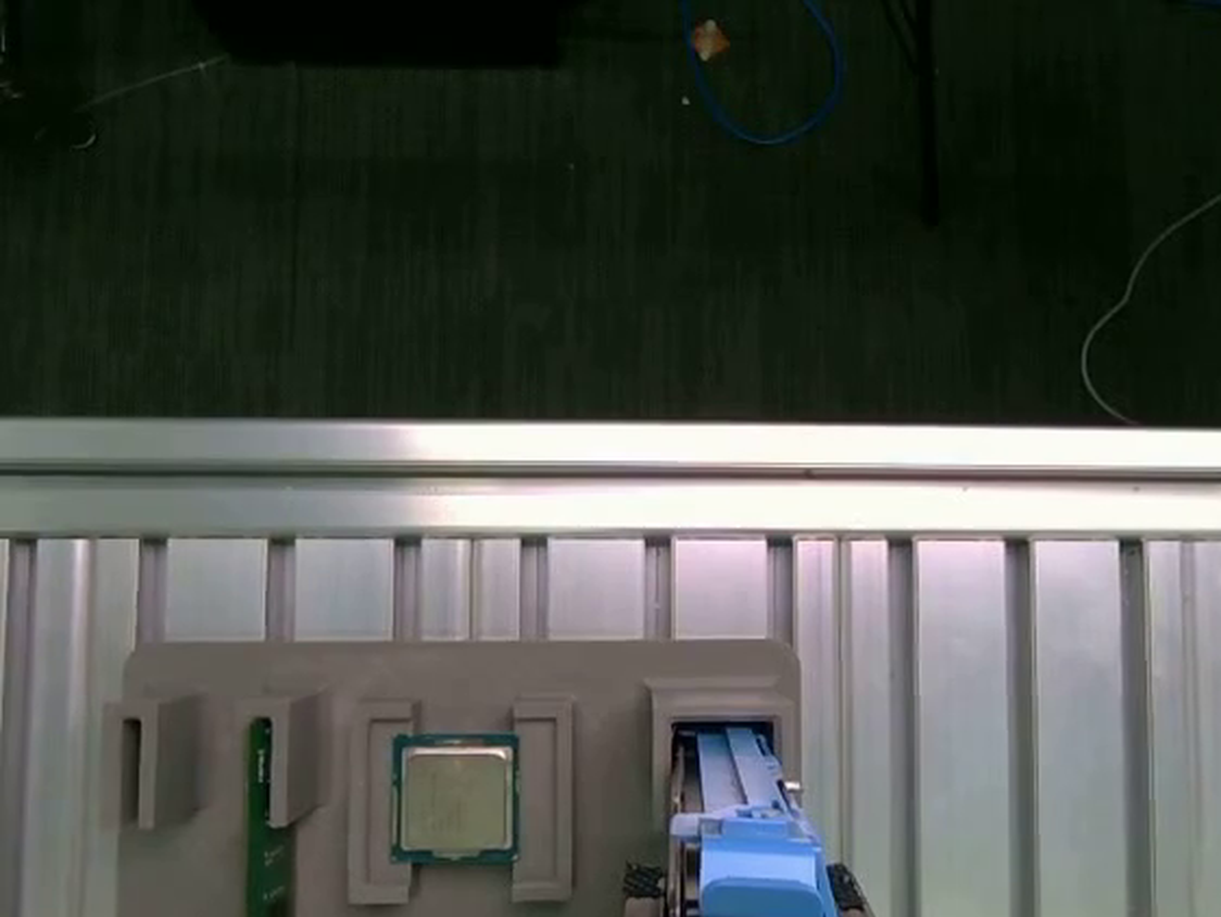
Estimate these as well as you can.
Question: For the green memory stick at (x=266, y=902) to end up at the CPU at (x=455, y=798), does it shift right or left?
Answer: right

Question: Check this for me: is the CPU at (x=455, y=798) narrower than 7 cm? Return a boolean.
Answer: true

